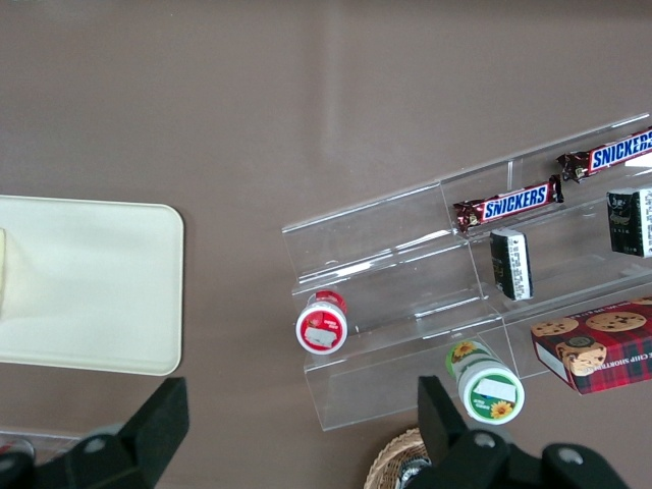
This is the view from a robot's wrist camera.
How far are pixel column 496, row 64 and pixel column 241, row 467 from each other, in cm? 69.8 centimetres
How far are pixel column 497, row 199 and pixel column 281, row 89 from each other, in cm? 32.5 centimetres
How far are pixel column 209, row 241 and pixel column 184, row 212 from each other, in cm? 5.6 centimetres
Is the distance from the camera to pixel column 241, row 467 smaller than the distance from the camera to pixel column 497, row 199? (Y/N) N
